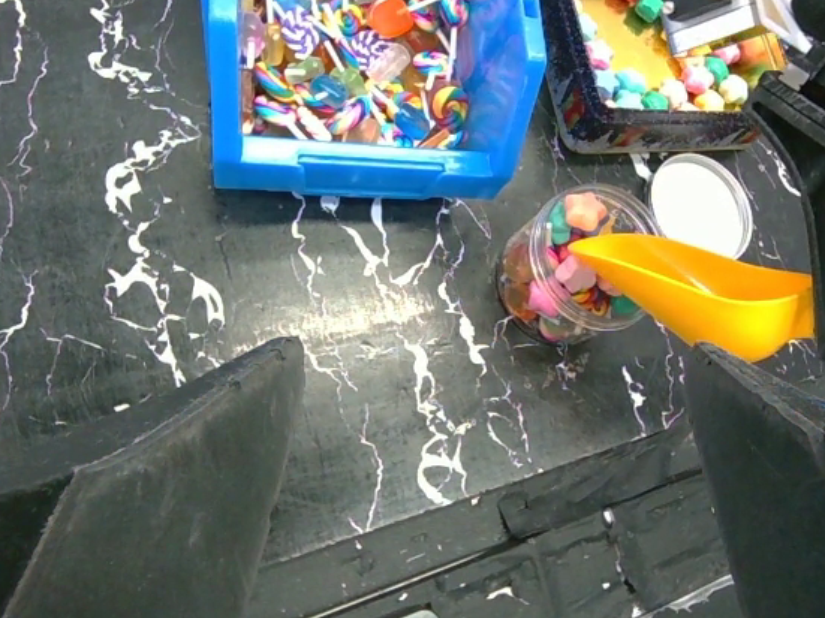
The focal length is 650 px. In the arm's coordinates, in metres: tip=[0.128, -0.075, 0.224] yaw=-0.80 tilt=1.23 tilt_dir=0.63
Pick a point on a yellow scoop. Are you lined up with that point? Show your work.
Yellow scoop: at (731, 304)
Spot straight below the gripper: (347, 437)
Offset right in the image ≈ 0.139 m
Offset up in the image ≈ 0.049 m
Image right, in the arm's axes = (cos(yaw), sin(yaw)) = (cos(-0.80), sin(-0.80)) = (0.697, -0.717)
Image up, in the arm's axes = (-sin(yaw), cos(yaw)) = (0.717, 0.697)
Move = offset right · image right + offset up · image up = 0.139 · (0.697, -0.717) + 0.049 · (0.717, 0.697) = (0.132, -0.066) m
Target = tip + move = (0.128, -0.075) + (0.132, -0.066) = (0.260, -0.141) m
Distance to move = √(0.132² + (-0.066)²) = 0.148 m
Lined up (within 0.02 m)? 0.148 ≥ 0.02, so no
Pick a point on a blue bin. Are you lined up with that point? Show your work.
Blue bin: at (259, 162)
Spot straight below the gripper: (347, 437)
Offset right in the image ≈ -0.060 m
Offset up in the image ≈ 0.121 m
Image right, in the arm's axes = (cos(yaw), sin(yaw)) = (cos(-0.80), sin(-0.80)) = (0.697, -0.717)
Image up, in the arm's axes = (-sin(yaw), cos(yaw)) = (0.717, 0.697)
Move = offset right · image right + offset up · image up = -0.060 · (0.697, -0.717) + 0.121 · (0.717, 0.697) = (0.045, 0.127) m
Target = tip + move = (0.128, -0.075) + (0.045, 0.127) = (0.173, 0.052) m
Distance to move = √(0.045² + 0.127²) = 0.135 m
Lined up (within 0.02 m)? 0.135 ≥ 0.02, so no
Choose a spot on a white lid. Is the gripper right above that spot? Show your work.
White lid: at (701, 207)
Spot straight below the gripper: (347, 437)
Offset right in the image ≈ 0.239 m
Offset up in the image ≈ 0.170 m
Image right, in the arm's axes = (cos(yaw), sin(yaw)) = (cos(-0.80), sin(-0.80)) = (0.697, -0.717)
Image up, in the arm's axes = (-sin(yaw), cos(yaw)) = (0.717, 0.697)
Move = offset right · image right + offset up · image up = 0.239 · (0.697, -0.717) + 0.170 · (0.717, 0.697) = (0.288, -0.053) m
Target = tip + move = (0.128, -0.075) + (0.288, -0.053) = (0.416, -0.128) m
Distance to move = √(0.288² + (-0.053)²) = 0.293 m
Lined up (within 0.02 m)? 0.293 ≥ 0.02, so no
